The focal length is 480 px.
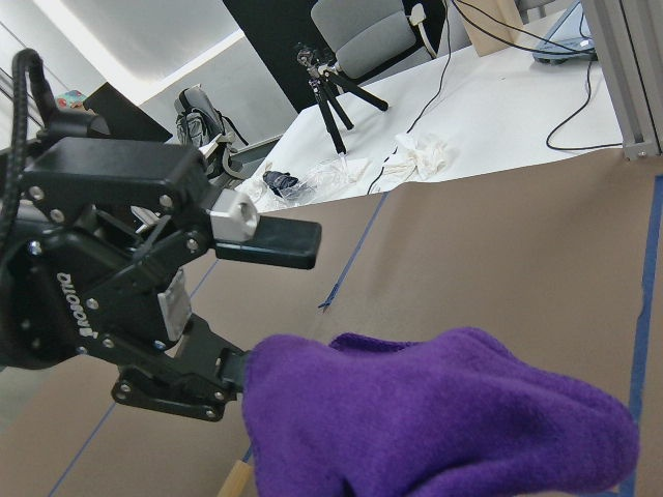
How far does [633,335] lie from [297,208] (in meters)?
0.672

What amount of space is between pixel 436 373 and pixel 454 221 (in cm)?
53.3

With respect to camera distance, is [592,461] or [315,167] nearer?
[592,461]

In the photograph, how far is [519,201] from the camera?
0.614m

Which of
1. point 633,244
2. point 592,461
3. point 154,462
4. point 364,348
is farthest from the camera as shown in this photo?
point 154,462

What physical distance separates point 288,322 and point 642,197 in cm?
48.4

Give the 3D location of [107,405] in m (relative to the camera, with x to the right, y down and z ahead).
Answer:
(-0.415, 0.292, 0.880)

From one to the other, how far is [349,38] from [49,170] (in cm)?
243.6

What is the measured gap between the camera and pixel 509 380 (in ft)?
0.514

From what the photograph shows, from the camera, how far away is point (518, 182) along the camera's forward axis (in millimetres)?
638

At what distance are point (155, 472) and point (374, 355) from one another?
2.022ft

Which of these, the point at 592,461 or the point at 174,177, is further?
the point at 174,177

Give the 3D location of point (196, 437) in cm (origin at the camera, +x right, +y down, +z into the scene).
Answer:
(-19.0, 26.6, 66.8)

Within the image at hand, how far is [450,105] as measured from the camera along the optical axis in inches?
44.19

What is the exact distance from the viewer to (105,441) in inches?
31.58

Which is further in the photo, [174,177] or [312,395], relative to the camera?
[174,177]

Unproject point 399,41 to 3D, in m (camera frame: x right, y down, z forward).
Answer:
(0.326, -1.006, 2.348)

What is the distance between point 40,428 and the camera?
98.2cm

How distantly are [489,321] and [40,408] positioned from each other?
100.0cm

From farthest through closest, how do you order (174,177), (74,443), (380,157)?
(380,157)
(74,443)
(174,177)

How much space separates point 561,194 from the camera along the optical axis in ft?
1.897

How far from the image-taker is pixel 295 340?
0.191m

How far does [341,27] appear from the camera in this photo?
2389 millimetres
